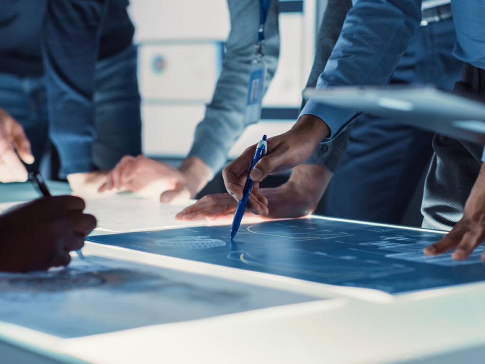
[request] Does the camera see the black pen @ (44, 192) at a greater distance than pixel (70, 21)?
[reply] no
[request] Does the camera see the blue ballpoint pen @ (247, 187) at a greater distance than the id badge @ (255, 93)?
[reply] no
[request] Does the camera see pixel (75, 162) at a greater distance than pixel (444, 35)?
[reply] yes
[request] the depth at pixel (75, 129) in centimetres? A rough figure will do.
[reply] around 164 cm
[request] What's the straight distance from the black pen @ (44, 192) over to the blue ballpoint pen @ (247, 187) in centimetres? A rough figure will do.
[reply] around 26 cm
